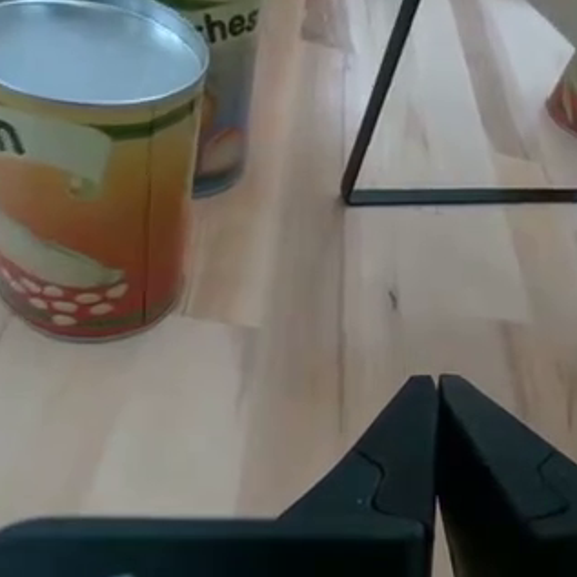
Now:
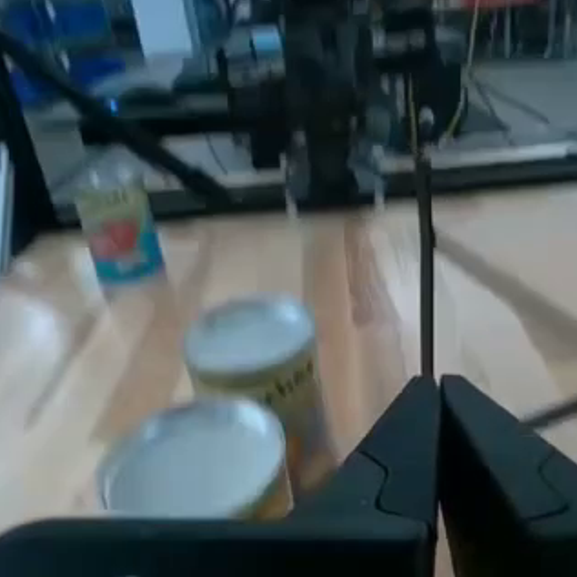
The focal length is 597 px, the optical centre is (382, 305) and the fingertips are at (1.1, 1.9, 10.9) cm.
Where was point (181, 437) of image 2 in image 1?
[71, 25]
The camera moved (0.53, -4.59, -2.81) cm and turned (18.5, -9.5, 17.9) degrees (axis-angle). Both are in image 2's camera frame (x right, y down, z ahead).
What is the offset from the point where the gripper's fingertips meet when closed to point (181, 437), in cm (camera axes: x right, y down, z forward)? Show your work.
In image 1: (71, 25)
Lens distortion: small
Corrected for the turn = (71, 25) rotated by (-18.5, 9.5, -17.9) degrees = (170, 322)
Parallax in y = 322 - 437 = -115 px
Pixels from centre = 322 - 305 = 17 px
Depth = (focal length * move down - pixels from centre * move ahead) / parallax = (597 * (-4.59) - 17 * (-2.81)) / (-115) = (-2740.23 - (-47.77)) / (-115) = -2692.46 / (-115) = 23.4 cm
Right of the camera = (x - centre x) * depth / focal length = (181 - 382) * 23.4 / 597 = -7.9 cm
Down from the camera = (y - centre y) * depth / focal length = (437 - 305) * 23.4 / 597 = 5.2 cm
Offset = (right, down, depth) - fingertips = (-7.9, 5.2, 23.4) - (1.1, 1.9, 10.9) = (-9.0, 3.3, 12.5) cm
Between the fingers? no
